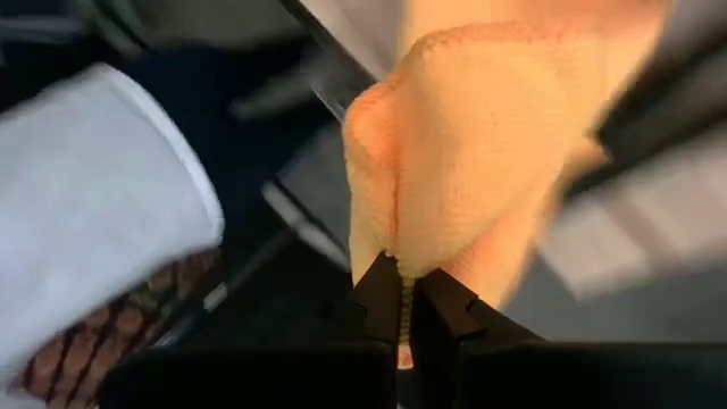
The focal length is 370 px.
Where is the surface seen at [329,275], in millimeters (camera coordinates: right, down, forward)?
(-264, 451, 2408)

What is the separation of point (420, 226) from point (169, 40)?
95.25 inches

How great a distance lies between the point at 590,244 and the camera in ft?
1.405

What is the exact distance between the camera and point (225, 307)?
7.102 feet

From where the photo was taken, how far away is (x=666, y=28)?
29.4cm

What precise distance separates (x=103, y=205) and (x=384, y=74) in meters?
0.534

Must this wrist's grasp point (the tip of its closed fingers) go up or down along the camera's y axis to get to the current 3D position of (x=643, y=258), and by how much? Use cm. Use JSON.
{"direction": "down", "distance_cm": 4.0}

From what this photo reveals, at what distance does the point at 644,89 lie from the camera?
31.2 centimetres

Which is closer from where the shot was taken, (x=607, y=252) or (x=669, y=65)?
(x=669, y=65)

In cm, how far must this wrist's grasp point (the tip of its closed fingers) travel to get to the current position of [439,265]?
1.6

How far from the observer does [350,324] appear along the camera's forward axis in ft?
0.211

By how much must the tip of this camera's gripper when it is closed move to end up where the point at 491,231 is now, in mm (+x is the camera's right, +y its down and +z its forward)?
(25, -11, 0)

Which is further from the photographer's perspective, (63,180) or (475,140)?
(63,180)

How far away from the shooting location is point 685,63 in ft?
0.956

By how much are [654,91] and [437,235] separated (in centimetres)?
32.5

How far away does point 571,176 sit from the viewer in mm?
390

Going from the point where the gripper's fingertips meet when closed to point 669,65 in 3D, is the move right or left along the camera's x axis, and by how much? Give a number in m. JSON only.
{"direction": "right", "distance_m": 0.235}

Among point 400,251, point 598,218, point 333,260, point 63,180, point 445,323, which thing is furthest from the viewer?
point 333,260

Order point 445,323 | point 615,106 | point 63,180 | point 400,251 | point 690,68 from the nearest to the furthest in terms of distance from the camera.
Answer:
point 445,323 < point 400,251 < point 690,68 < point 615,106 < point 63,180

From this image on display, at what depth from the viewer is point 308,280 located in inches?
92.66

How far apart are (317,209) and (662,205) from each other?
6.719 ft

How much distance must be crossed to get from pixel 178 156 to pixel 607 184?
69.2 cm

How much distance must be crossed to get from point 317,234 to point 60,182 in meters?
1.831

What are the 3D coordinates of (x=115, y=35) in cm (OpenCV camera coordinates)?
(-158.6, -105.8, 226.6)

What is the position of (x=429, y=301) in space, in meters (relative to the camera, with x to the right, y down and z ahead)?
(0.012, 0.019, 0.074)

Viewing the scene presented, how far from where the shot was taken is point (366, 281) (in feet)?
0.275

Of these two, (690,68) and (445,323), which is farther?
(690,68)
